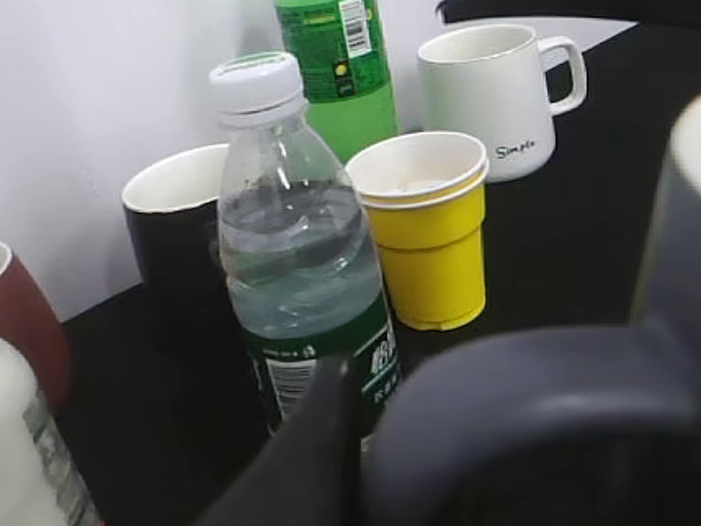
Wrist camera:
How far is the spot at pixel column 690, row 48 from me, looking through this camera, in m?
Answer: 0.705 metres
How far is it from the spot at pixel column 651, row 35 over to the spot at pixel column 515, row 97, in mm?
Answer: 309 millimetres
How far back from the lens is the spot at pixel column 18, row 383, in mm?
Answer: 262 millimetres
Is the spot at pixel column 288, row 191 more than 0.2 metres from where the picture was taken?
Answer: yes
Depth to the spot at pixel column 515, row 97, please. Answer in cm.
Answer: 53.3 centimetres
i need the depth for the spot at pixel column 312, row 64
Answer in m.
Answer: 0.470 metres
